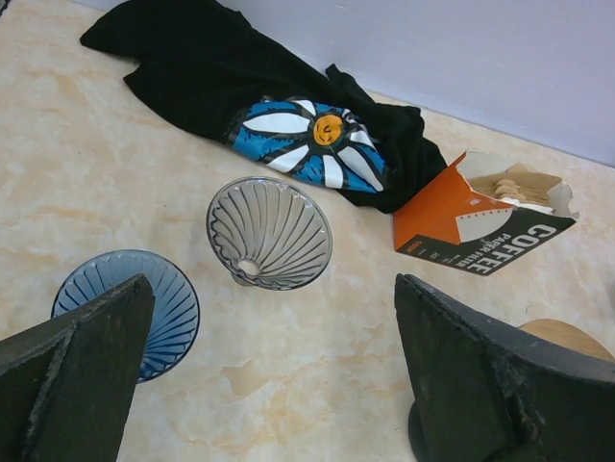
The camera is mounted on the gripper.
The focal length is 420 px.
Before grasping the orange filter box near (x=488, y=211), does the gripper need to go left? Answer yes or no. no
how far is the orange filter box in front of gripper along the direction its pointing
I need it in inches. Digits only. 7.8
